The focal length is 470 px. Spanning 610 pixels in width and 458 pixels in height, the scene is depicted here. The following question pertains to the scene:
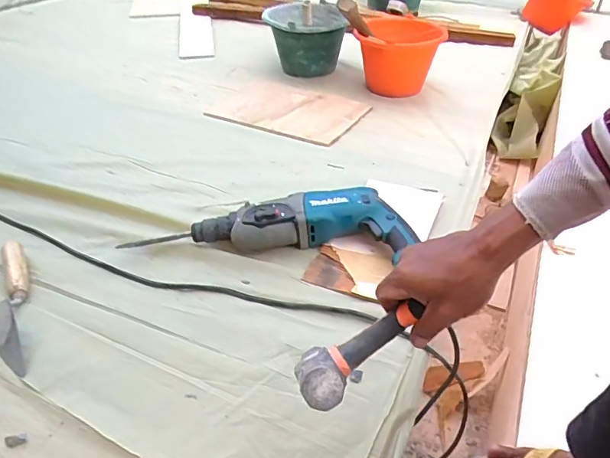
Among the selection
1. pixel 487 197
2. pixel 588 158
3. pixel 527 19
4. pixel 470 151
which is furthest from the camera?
pixel 527 19

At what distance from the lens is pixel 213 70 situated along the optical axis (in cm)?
156.7

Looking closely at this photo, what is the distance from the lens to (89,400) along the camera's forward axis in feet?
1.99

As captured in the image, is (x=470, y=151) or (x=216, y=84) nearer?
(x=470, y=151)

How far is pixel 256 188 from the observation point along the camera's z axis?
1013mm

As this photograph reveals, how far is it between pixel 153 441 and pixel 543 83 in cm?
158.2

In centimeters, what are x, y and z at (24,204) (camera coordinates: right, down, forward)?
(-58.1, -5.1, 96.6)

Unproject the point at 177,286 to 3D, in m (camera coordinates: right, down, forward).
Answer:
(-0.212, 0.096, 0.773)

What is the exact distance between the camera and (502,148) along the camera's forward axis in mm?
1622

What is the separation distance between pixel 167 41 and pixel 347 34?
67.9cm

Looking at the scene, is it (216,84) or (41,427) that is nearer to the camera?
(41,427)

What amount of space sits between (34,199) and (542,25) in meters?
2.24

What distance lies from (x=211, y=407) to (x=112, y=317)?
0.776ft

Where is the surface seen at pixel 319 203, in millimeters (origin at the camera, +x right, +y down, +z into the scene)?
(25, -45, 818)

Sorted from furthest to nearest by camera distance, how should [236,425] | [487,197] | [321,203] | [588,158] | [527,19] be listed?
1. [527,19]
2. [487,197]
3. [321,203]
4. [236,425]
5. [588,158]

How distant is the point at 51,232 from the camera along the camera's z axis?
897mm

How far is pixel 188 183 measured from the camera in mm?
1013

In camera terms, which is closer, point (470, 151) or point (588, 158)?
point (588, 158)

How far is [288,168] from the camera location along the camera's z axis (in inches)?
41.91

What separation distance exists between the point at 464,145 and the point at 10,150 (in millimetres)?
1114

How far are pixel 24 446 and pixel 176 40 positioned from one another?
159.5cm

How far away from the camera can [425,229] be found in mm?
992

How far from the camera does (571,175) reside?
0.37 m
